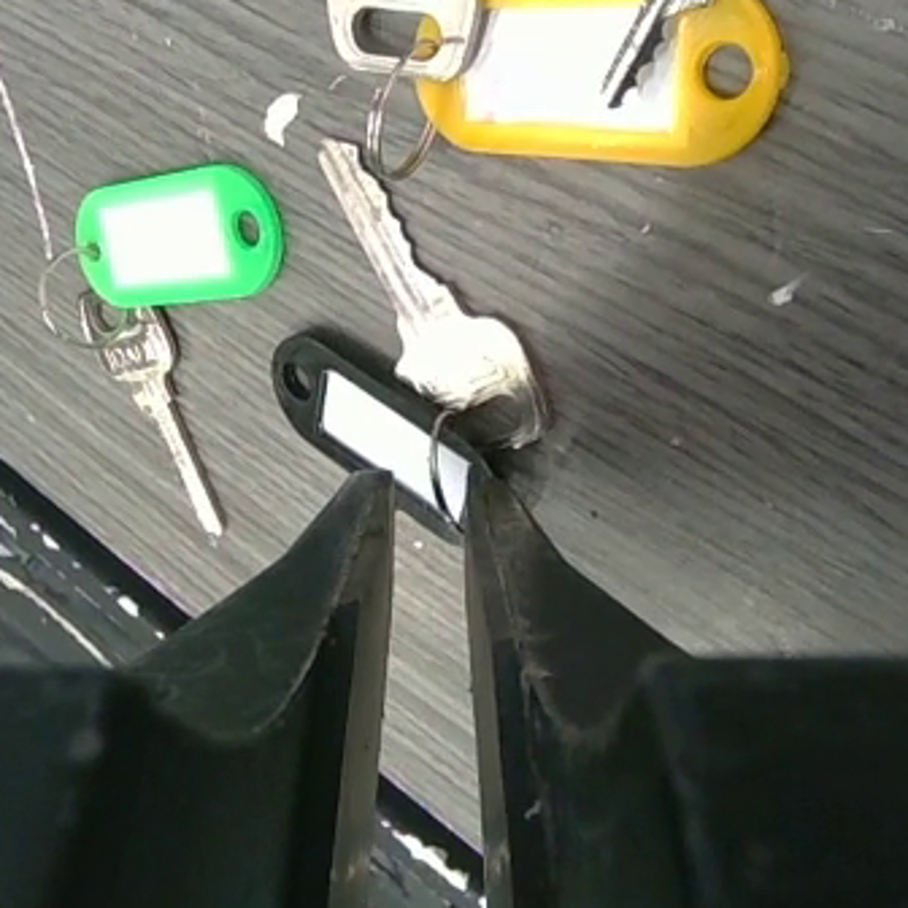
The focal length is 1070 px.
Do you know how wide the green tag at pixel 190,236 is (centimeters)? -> Best guess: 2.2 cm.
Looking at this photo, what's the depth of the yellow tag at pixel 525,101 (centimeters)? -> Depth: 13.2 cm.
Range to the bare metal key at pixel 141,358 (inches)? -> Roughly 7.8 in from the viewpoint.
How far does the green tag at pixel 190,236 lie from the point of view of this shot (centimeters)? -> I'd estimate 17.5 cm.
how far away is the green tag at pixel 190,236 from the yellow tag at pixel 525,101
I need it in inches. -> Best guess: 2.7 in.
